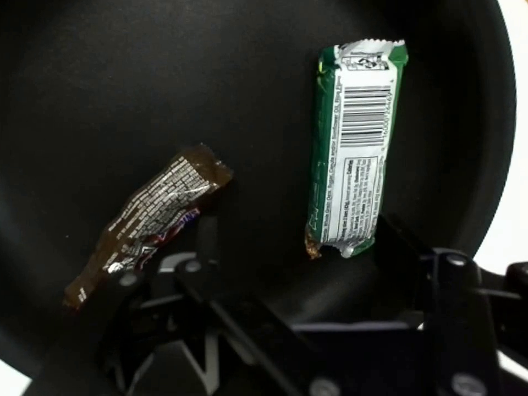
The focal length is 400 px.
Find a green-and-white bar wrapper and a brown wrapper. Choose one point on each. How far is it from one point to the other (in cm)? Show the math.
Green-and-white bar wrapper: pixel (356, 148), depth ≈ 21.1 cm
Brown wrapper: pixel (149, 220), depth ≈ 20.2 cm
Difference across the image ≈ 11.3 cm
Depth difference = 21.1 - 20.2 = 0.9 cm
Straight-line distance = √(difference across the image² + depth difference²) = √(11.3² + 0.9²) = 11.3 cm
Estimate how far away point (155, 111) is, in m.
0.22
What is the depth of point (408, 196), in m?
0.25
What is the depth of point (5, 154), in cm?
21.2
